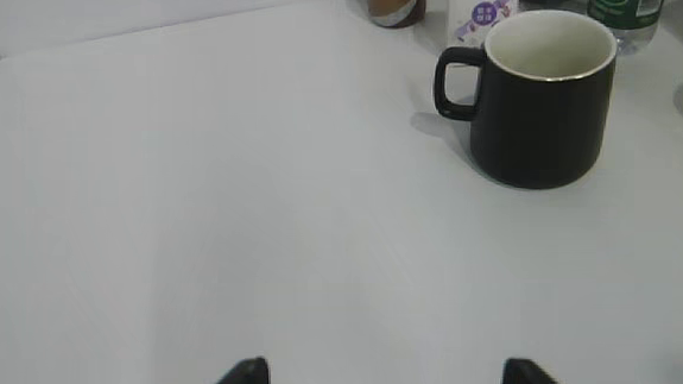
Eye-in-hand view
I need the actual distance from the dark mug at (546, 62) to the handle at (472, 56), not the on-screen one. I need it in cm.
5.7 centimetres.

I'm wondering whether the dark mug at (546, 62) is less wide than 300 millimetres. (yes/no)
Yes.

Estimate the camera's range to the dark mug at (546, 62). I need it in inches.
15.7 inches.

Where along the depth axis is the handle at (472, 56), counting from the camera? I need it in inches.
15.1 inches.

